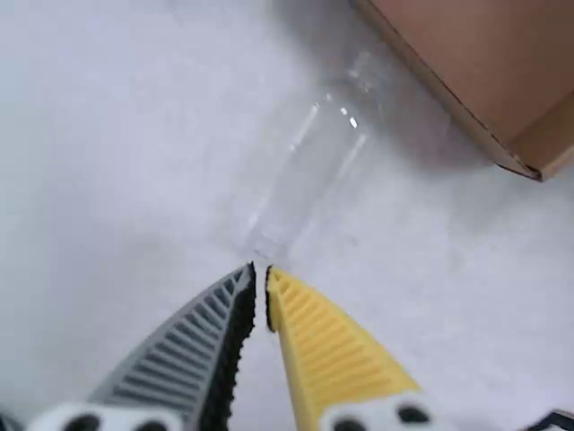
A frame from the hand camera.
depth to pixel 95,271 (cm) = 25.4
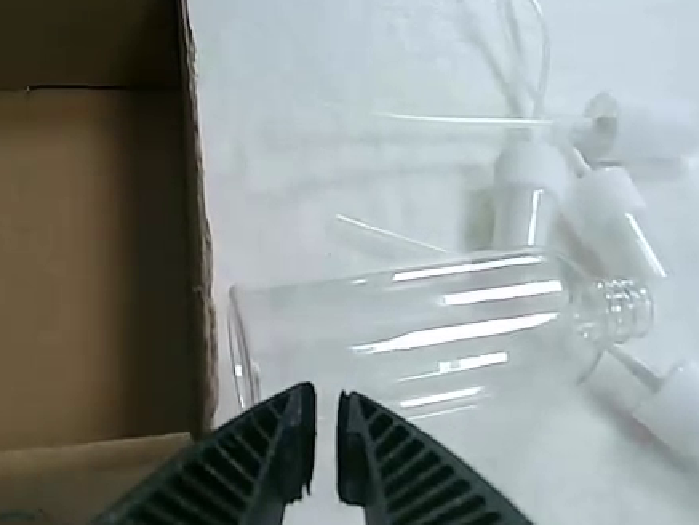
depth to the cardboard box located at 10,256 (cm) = 20.9
